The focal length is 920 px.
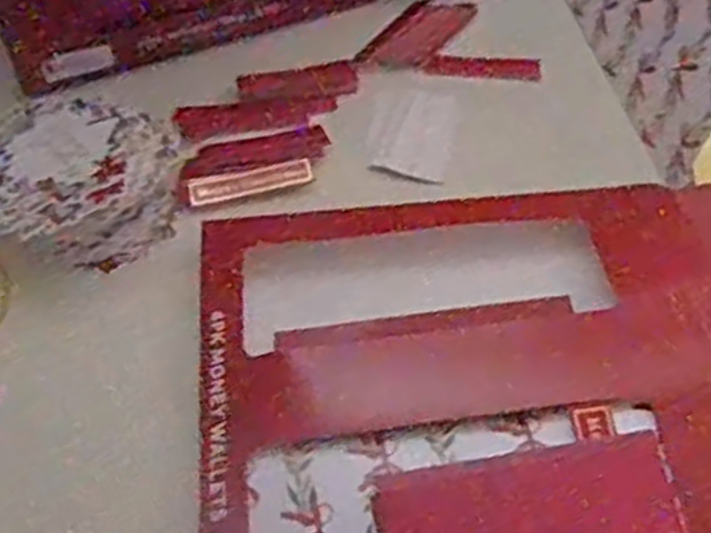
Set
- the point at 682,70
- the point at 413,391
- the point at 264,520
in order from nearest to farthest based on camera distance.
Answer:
the point at 264,520 → the point at 413,391 → the point at 682,70

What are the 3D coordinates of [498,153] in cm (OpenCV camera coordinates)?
(7.1, -5.6, 46.3)

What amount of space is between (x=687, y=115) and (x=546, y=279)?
4.04 inches

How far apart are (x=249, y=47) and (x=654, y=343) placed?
0.267 meters

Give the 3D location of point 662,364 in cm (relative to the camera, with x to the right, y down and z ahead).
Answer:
(12.2, 3.9, 36.5)

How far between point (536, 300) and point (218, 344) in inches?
5.26

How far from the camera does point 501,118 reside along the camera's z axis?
1.568 feet

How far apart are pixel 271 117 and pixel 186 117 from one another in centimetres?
4.3

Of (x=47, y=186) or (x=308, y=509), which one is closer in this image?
(x=308, y=509)

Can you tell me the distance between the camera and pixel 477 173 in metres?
0.454

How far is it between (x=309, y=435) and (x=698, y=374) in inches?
6.08

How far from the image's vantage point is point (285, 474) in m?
0.329

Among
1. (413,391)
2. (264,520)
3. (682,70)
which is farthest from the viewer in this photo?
(682,70)

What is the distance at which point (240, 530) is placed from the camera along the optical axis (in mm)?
318

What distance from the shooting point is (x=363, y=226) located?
0.413 metres

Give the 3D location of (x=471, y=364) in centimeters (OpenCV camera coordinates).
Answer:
(4.7, 4.0, 37.3)

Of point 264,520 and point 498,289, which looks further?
point 498,289

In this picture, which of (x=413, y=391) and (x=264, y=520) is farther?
(x=413, y=391)

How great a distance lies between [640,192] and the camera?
41.3cm

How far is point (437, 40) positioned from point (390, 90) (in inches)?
1.86

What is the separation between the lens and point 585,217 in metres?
0.407

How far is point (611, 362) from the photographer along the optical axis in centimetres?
36.9

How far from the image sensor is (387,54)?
503 mm
